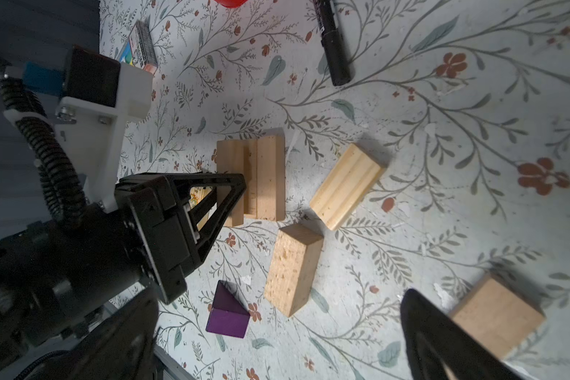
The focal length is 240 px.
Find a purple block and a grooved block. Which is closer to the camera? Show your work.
Purple block: at (228, 321), depth ≈ 25.6 cm
Grooved block: at (356, 171), depth ≈ 17.7 cm
Depths: 17.7 < 25.6
Closer to the camera: grooved block
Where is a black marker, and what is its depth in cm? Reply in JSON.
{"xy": [332, 40], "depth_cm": 19.2}
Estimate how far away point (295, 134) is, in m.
0.229
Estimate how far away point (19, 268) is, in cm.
11.8
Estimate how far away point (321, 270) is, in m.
0.208
